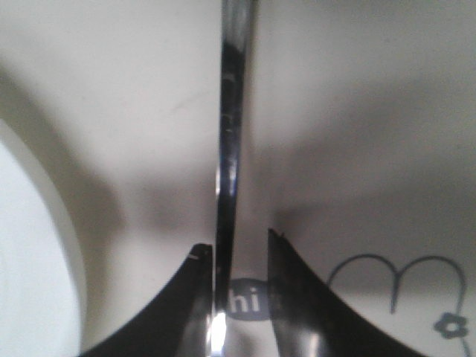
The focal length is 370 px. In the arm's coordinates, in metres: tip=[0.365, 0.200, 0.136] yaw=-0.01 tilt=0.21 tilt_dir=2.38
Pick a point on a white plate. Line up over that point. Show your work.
White plate: pixel (42, 274)
Going straight down, the gripper lands at: (251, 247)
Gap right in the picture ~ -0.078 m
Gap up in the picture ~ -0.010 m
Picture right, in the arm's axes = (cos(yaw), sin(yaw)) = (cos(-0.01), sin(-0.01)) = (1.000, -0.010)
Picture up, in the arm's axes = (-sin(yaw), cos(yaw)) = (0.010, 1.000)
Move = gap right * picture right + gap up * picture up = -0.078 * (1.000, -0.010) + (-0.010) * (0.010, 1.000) = (-0.078, -0.009) m
Target = tip + move = (0.365, 0.200) + (-0.078, -0.009) = (0.287, 0.191) m
Distance to move = sqrt((-0.078)**2 + (-0.009)**2) = 0.079 m
Lined up before moving (within 0.02 m)? 0.079 >= 0.02, so no
